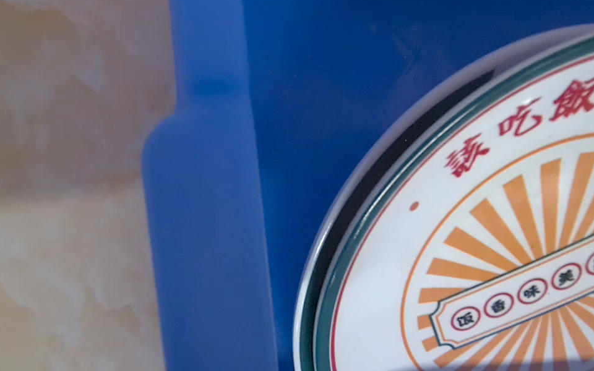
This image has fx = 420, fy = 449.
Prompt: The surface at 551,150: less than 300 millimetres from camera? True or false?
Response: True.

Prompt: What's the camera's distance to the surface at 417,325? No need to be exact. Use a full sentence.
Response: From the viewpoint of this photo, the surface at 417,325 is 157 millimetres away.

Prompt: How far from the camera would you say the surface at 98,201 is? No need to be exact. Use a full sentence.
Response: The distance between the lens and the surface at 98,201 is 152 millimetres.

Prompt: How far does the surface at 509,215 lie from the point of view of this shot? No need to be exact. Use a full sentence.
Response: The surface at 509,215 appears at a camera distance of 152 millimetres.

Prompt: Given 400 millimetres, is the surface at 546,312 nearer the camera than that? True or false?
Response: True.

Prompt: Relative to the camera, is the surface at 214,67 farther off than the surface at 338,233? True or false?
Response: False.

